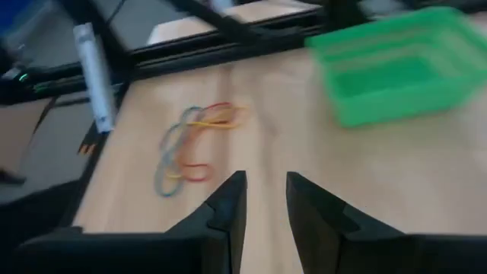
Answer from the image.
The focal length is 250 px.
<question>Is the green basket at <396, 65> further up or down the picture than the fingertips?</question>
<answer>up</answer>
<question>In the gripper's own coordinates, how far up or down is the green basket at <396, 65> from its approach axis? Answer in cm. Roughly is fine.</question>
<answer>3 up</answer>
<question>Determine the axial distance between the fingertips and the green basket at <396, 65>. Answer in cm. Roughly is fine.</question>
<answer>23</answer>
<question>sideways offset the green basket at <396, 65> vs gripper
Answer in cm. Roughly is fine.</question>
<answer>18 right</answer>
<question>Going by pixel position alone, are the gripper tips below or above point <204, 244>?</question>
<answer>above</answer>
